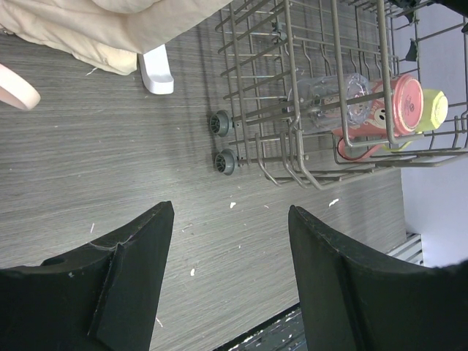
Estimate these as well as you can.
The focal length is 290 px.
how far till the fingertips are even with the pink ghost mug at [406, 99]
0.260 metres.
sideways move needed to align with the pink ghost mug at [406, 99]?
Right 0.246 metres.
